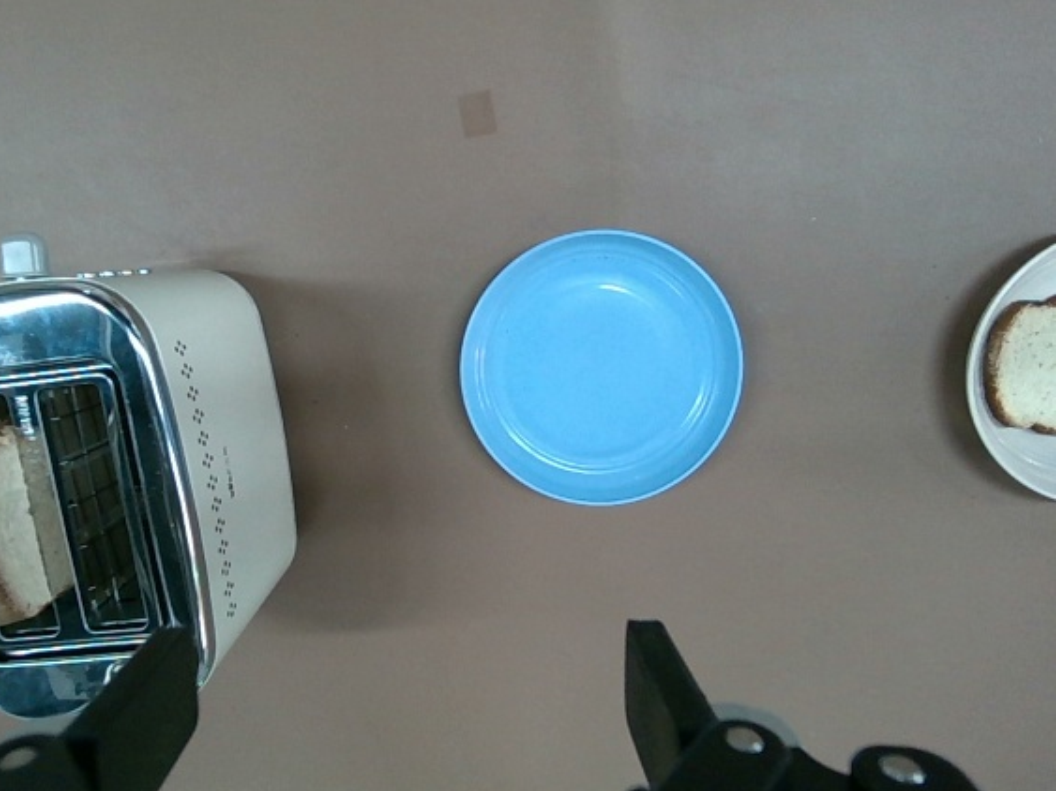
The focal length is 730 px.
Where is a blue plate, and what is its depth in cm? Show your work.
Pixel: (603, 351)
Endpoints: (460, 368), (741, 368)
Span in pixels = 741 - 460 = 281 px
Physical span ≈ 19.9 cm
Depth = focal length × physical span / span in pixels = 730 × 19.9 / 281 = 51.7 cm
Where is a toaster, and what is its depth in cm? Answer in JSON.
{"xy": [137, 370], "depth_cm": 37.3}
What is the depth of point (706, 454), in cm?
51.9
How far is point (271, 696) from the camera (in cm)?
60.1
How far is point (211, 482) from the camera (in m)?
0.415
